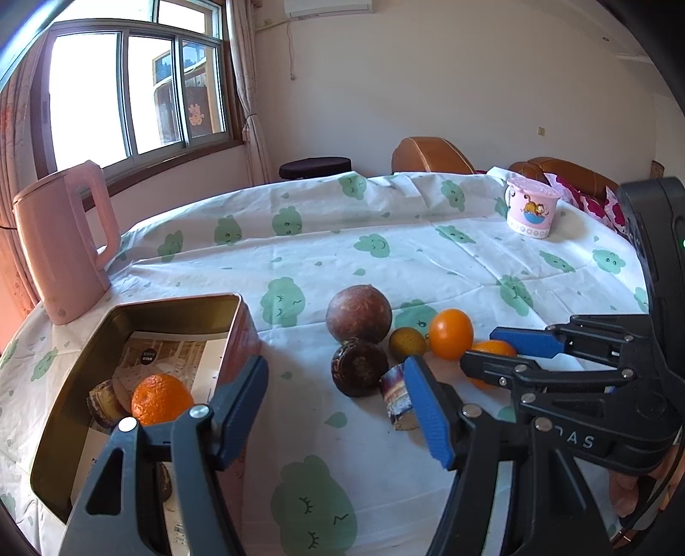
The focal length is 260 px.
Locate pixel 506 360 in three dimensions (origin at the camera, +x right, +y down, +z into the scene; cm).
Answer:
(9.4, 3.7, 11.8)

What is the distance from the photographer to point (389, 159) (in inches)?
86.35

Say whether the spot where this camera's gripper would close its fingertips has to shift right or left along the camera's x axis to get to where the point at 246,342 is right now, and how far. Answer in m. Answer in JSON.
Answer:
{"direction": "left", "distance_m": 0.061}

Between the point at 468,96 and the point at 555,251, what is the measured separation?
2.375 m

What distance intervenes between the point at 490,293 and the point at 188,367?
28.6 centimetres

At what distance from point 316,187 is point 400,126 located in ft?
7.148

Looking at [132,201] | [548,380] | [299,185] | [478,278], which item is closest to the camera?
[548,380]

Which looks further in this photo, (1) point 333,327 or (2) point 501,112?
(2) point 501,112

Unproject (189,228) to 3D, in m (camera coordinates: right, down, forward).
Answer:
(-0.227, -0.101, 0.354)

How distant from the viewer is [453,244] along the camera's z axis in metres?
0.321

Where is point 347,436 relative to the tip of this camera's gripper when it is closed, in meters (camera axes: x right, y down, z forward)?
(0.008, 0.051, 0.008)

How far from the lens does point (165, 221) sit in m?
0.351

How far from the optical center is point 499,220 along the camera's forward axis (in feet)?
1.294

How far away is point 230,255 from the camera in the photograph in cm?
32.8

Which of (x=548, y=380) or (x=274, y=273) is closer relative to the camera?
(x=548, y=380)

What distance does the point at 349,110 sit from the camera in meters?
1.954

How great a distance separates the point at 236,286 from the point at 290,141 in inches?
94.14

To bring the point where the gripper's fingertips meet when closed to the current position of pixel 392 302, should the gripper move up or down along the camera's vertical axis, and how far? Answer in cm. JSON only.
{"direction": "up", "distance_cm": 2.6}

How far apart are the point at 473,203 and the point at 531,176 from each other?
7.069ft

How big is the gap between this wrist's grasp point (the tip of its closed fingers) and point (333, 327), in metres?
0.050

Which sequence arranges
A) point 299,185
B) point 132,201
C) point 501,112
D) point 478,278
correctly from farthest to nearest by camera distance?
point 501,112 > point 132,201 > point 299,185 > point 478,278

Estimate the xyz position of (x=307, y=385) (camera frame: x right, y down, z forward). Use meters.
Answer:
(-0.019, 0.063, 0.171)

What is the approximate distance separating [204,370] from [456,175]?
502 mm

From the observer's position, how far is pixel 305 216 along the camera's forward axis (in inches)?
14.60

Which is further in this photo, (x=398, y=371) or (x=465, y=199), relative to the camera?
(x=465, y=199)

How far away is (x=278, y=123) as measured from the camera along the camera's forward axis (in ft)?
6.757

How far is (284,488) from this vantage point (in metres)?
0.113
